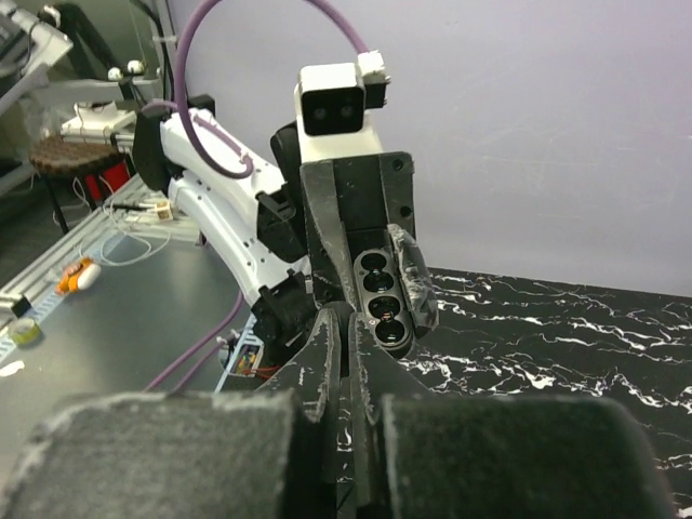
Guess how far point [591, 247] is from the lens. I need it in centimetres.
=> Point [591, 247] sits about 78.5 centimetres away.
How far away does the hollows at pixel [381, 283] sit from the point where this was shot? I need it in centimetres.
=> I'd say 24.1 centimetres.
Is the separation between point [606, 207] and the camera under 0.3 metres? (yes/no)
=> no
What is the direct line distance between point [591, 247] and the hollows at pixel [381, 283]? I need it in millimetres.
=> Straight line: 697 millimetres.
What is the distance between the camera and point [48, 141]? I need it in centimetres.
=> Around 168.0 centimetres.
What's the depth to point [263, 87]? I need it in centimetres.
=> About 72.6 centimetres from the camera.
